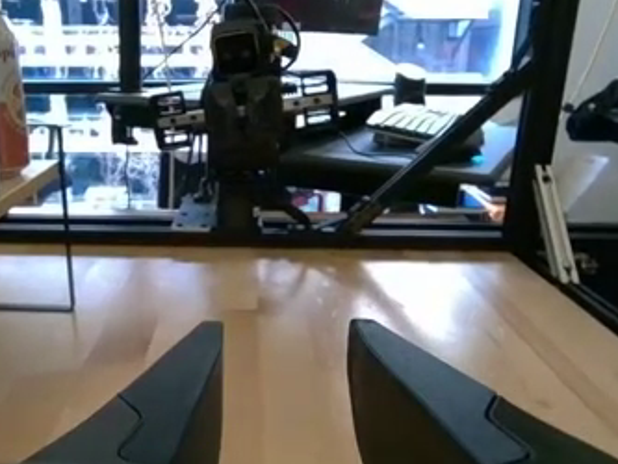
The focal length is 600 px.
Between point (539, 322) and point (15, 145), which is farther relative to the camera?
point (539, 322)

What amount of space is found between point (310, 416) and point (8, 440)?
0.203 meters

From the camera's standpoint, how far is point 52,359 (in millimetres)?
464

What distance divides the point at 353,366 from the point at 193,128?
20.70 inches

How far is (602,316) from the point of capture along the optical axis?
627mm

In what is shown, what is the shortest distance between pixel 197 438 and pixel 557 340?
55.3cm

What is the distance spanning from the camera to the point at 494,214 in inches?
34.23

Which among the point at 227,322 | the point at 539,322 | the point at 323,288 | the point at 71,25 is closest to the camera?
the point at 227,322

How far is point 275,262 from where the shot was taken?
0.714m

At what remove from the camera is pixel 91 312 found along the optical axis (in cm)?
55.2

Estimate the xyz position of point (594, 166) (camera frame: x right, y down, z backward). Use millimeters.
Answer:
(1519, -353, -3470)

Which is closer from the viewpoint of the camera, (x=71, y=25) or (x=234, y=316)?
(x=234, y=316)

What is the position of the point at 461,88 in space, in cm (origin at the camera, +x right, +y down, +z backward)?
(85.9, -83.0, -362.9)

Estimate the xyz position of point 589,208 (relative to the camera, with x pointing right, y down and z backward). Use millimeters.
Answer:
(1525, -126, -3547)

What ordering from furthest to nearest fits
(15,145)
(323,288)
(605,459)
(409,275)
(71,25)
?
(71,25)
(409,275)
(323,288)
(15,145)
(605,459)

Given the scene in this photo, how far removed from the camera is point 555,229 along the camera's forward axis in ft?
2.448

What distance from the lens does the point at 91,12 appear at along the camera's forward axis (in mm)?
3189

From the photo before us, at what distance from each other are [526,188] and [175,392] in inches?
30.17

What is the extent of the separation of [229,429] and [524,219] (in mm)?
527

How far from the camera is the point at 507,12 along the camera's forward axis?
3531 millimetres

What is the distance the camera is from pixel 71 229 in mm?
742

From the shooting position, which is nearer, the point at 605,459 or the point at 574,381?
the point at 605,459

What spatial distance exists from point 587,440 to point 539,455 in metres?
0.411
